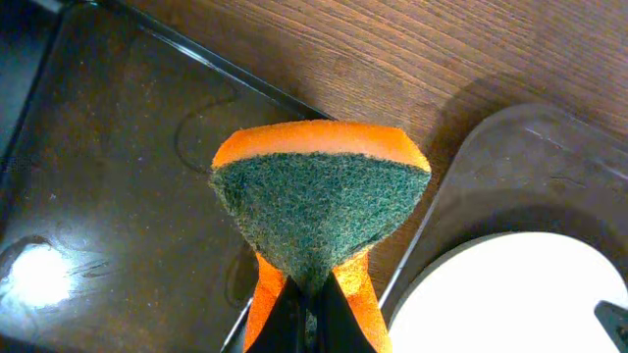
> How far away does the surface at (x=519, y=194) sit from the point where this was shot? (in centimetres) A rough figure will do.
23
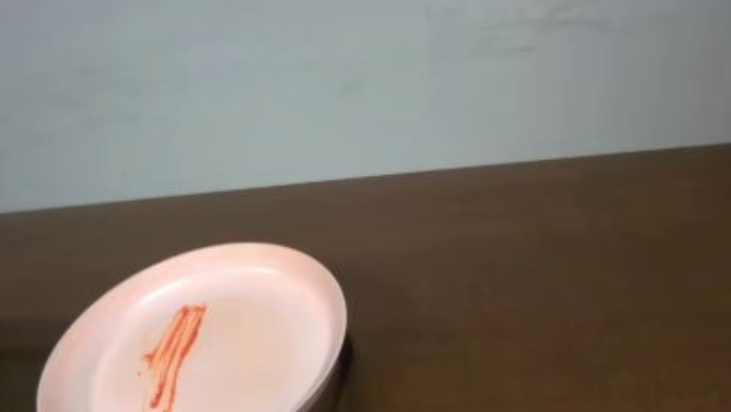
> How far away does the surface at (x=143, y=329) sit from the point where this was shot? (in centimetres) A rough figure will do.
41
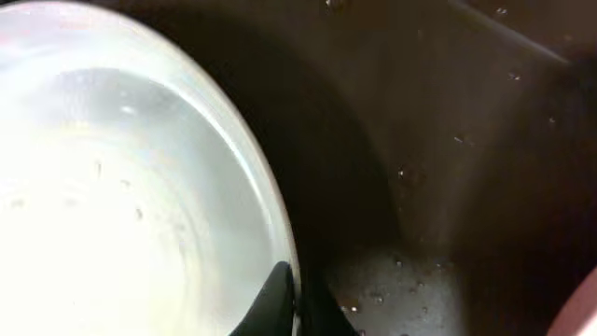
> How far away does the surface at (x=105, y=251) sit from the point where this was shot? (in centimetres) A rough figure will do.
12
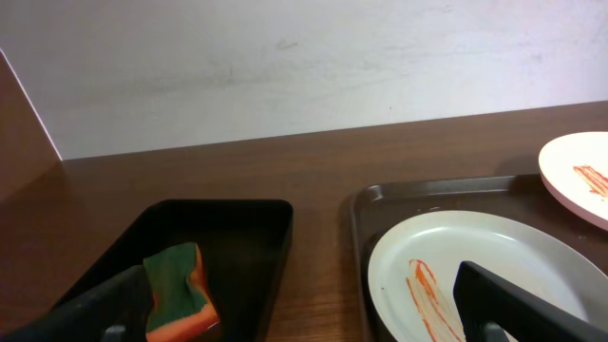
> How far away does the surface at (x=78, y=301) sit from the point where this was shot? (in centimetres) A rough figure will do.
7
